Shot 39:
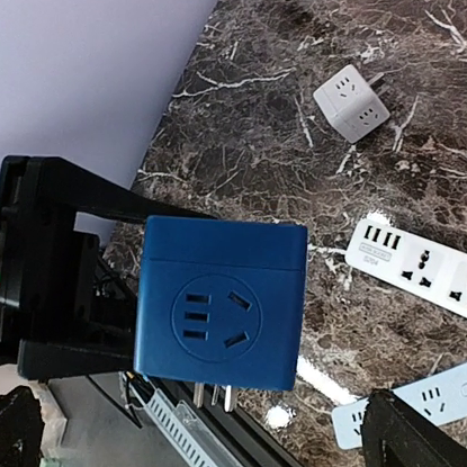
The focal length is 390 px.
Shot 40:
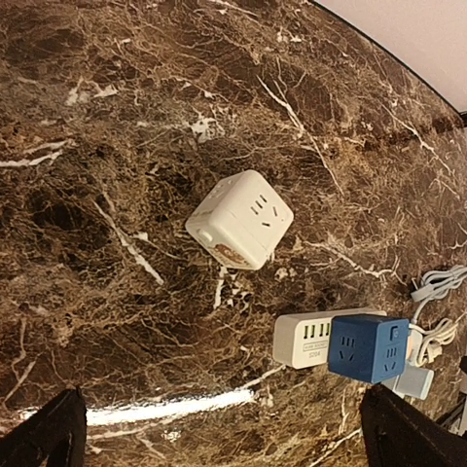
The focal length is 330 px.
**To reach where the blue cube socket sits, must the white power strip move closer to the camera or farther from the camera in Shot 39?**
Closer.

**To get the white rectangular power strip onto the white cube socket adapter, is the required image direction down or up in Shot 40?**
Up.

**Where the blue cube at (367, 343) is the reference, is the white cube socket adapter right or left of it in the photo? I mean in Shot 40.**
Left.

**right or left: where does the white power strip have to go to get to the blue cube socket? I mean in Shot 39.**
Left.

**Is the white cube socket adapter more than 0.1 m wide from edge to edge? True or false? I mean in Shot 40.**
False.

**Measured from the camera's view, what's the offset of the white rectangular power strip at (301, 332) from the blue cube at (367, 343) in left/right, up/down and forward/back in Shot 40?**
0.059 m left; 0.006 m up; 0.025 m forward.

